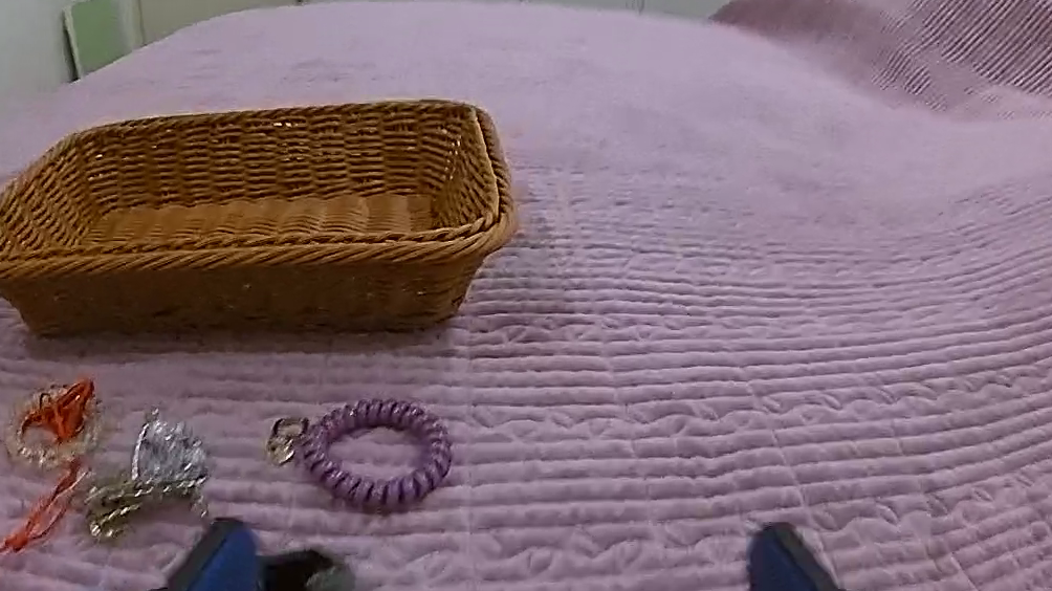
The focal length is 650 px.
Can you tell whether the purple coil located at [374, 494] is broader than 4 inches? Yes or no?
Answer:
no
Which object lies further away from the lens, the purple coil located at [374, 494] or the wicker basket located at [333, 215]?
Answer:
the wicker basket
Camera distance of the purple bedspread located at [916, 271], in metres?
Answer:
0.383 metres
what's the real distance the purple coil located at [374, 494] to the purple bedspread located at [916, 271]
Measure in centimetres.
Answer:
38.3 centimetres
